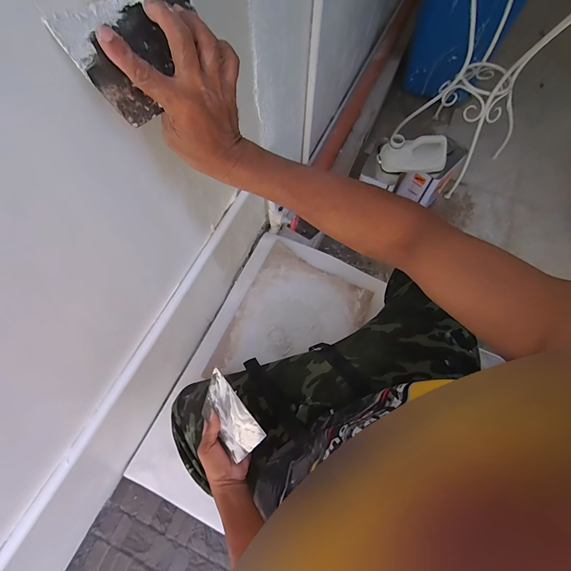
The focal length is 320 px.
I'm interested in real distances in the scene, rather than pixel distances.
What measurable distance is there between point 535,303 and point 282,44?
0.619 meters

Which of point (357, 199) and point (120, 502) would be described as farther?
point (120, 502)

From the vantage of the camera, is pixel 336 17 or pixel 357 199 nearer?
pixel 357 199

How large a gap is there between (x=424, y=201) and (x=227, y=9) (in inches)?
27.77

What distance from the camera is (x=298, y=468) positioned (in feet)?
1.724

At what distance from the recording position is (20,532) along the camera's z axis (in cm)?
47.2

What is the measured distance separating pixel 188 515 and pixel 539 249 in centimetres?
136.4

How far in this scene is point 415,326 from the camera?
62.2cm

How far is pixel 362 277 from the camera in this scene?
0.901 metres

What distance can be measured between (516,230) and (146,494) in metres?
1.405

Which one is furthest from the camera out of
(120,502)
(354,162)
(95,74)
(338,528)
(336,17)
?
(354,162)

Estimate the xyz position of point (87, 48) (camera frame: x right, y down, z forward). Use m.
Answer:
(-0.174, -0.209, 0.279)

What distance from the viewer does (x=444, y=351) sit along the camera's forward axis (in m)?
0.575

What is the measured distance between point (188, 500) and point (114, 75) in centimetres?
81.5

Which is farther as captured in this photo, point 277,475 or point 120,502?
point 120,502

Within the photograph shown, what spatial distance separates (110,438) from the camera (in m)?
0.707

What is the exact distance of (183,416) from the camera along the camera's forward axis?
26.60 inches

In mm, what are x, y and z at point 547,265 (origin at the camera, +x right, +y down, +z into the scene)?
(958, -75, 1158)

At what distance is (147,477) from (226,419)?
1.179 feet

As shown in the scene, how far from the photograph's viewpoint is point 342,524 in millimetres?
214

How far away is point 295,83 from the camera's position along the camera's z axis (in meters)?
0.728

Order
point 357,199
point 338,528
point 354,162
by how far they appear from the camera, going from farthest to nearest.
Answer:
point 354,162 → point 357,199 → point 338,528

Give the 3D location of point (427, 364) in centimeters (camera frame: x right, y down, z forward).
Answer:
(26.2, 14.6, 58.3)
